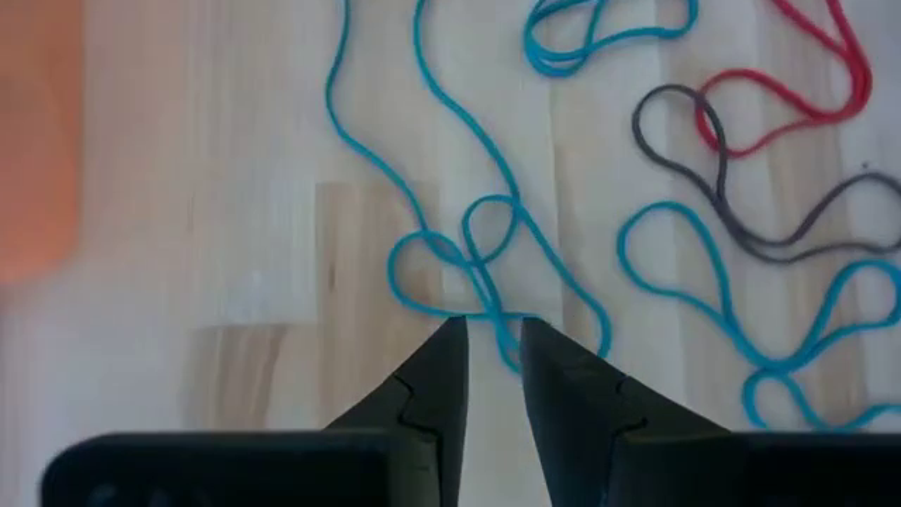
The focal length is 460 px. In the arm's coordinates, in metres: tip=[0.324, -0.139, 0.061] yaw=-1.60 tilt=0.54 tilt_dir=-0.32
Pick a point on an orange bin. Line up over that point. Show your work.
Orange bin: at (42, 42)
Going straight down, the gripper lands at: (459, 335)
Offset right in the picture ≈ -0.135 m
Offset up in the picture ≈ 0.091 m
Picture right, in the arm's axes = (cos(yaw), sin(yaw)) = (cos(-1.60), sin(-1.60)) = (-0.029, -1.000)
Picture up, in the arm's axes = (-sin(yaw), cos(yaw)) = (1.000, -0.029)
Move = offset right · picture right + offset up · picture up = -0.135 · (-0.029, -1.000) + 0.091 · (1.000, -0.029) = (0.095, 0.132) m
New position = tip + move = (0.324, -0.139) + (0.095, 0.132) = (0.419, -0.007) m
Length of the move = √(0.095² + 0.132²) = 0.163 m
Lined up before moving (within 0.02 m)? 0.163 ≥ 0.02, so no
